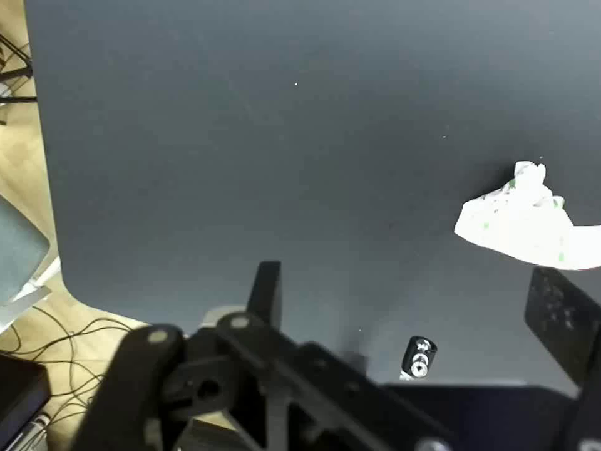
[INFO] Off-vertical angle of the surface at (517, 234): 61°
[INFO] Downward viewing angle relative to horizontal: 58°
